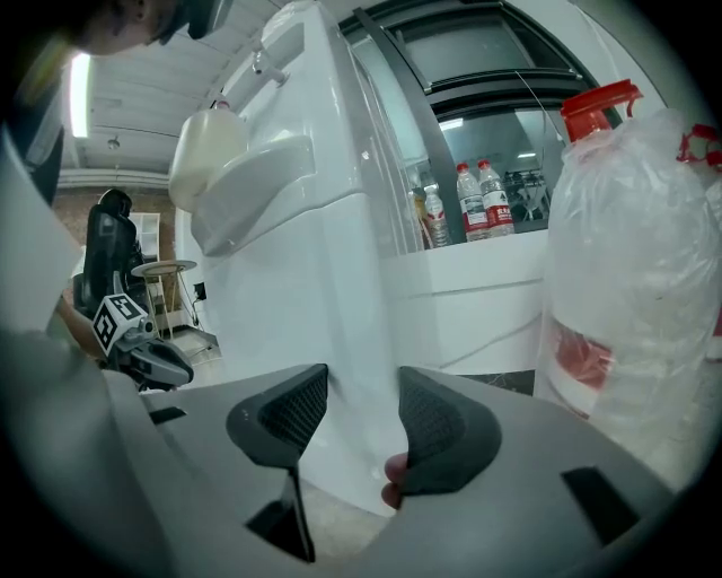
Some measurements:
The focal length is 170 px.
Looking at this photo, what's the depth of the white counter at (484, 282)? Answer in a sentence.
That's 29.5 centimeters.
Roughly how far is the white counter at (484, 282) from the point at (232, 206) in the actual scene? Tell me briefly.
Looks like 39.9 centimeters.
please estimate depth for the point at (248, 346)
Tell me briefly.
15.5 centimeters or so.
